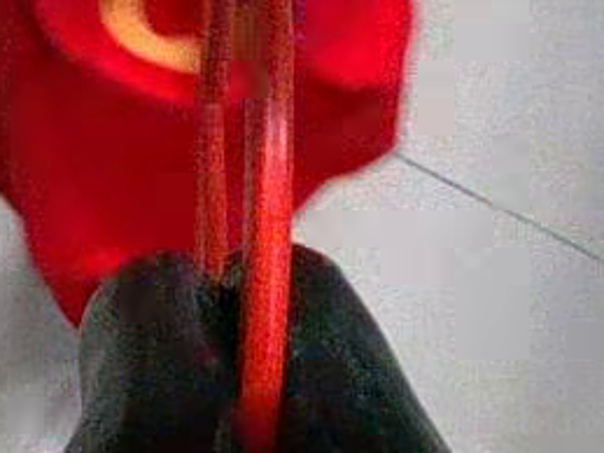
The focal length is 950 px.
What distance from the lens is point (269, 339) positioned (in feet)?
0.23

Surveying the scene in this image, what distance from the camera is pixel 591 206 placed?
895 mm

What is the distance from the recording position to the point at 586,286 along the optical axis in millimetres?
868

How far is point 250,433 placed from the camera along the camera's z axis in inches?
2.62

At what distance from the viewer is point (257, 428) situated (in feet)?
0.22

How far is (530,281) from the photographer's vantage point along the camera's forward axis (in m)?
0.86

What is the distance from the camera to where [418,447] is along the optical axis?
0.07 meters
